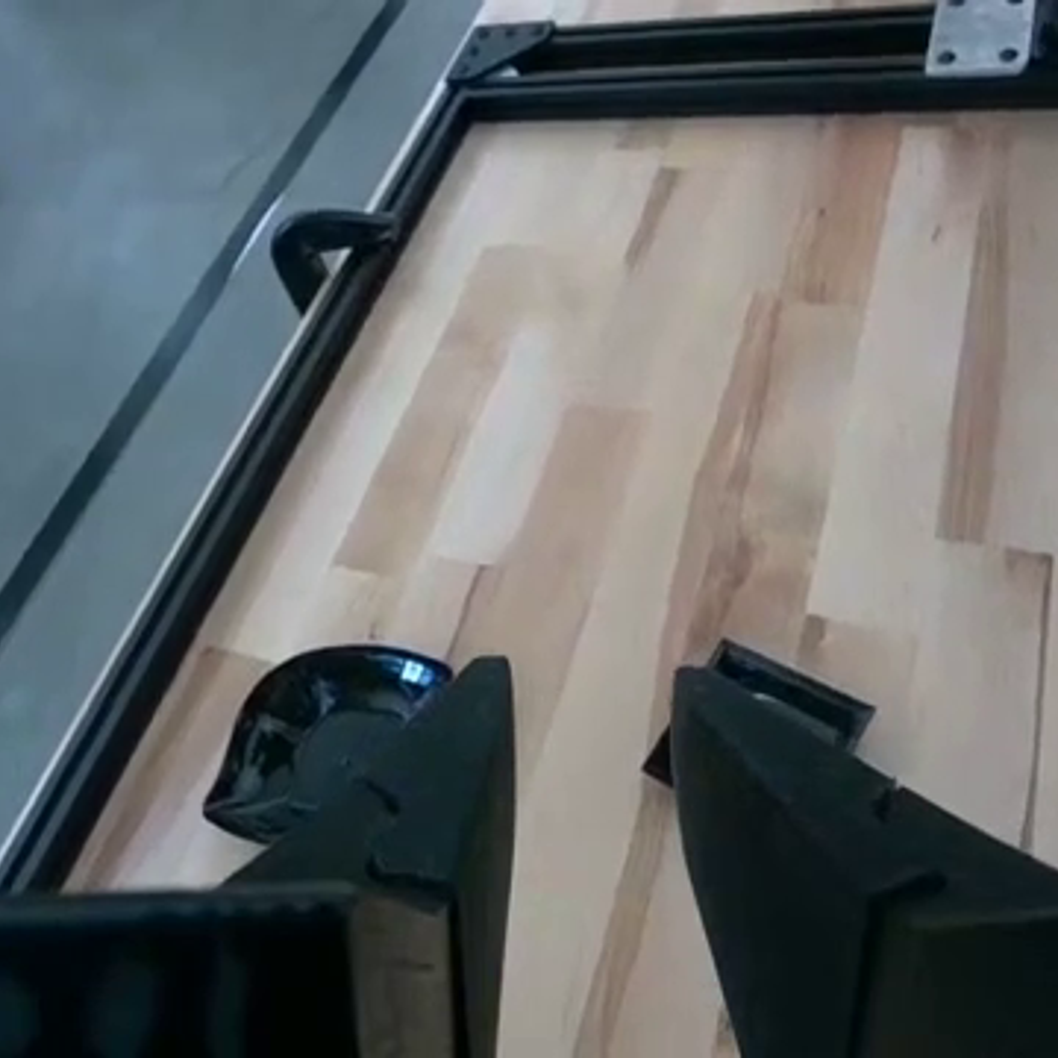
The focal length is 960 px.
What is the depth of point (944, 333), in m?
0.442
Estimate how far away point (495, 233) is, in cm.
56.4
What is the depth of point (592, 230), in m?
0.544
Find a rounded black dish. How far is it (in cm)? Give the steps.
Location: (301, 736)
Opposite edges: (209, 821), (389, 648)
Apparent size = sqrt((389 - 209)^2 + (821 - 648)^2) = 250 px
Real size ≈ 9.7 cm
Distance = focal length * real size / apparent size = 960 * 9.7 / 250 = 37.2 cm
